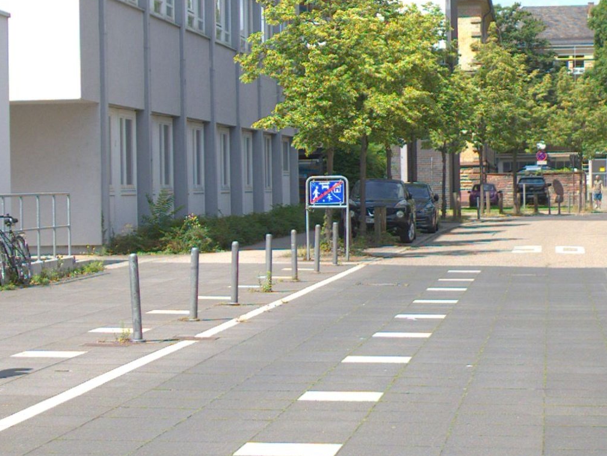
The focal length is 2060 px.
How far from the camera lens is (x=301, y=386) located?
15041mm

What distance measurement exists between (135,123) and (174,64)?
12.3ft

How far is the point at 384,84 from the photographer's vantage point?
48.3 m

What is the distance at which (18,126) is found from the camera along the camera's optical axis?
117 feet

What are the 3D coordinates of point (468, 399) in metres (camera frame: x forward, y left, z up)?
(14.22, -1.14, -1.17)

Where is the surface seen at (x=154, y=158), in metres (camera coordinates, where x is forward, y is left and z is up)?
(46.99, 3.39, 1.58)

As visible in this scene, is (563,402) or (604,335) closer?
(563,402)

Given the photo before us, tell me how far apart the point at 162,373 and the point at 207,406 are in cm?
223

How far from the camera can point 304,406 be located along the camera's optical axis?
541 inches

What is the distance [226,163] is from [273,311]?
32903 millimetres

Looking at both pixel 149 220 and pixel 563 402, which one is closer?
pixel 563 402

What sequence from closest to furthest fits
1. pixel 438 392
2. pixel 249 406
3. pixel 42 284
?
pixel 249 406
pixel 438 392
pixel 42 284

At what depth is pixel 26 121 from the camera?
119 ft

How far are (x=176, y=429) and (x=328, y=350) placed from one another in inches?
232

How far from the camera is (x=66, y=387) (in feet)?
48.5

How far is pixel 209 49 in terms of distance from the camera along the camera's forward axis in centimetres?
5343

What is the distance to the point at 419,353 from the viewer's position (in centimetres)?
1779

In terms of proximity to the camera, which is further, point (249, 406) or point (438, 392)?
point (438, 392)

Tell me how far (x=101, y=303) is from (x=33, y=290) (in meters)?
2.54

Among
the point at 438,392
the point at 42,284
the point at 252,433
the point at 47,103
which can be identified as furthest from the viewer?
the point at 47,103

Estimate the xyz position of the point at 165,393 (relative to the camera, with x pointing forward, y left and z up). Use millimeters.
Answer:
(14492, 971, -1153)

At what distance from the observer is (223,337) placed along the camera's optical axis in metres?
19.7

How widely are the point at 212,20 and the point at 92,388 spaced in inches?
1588
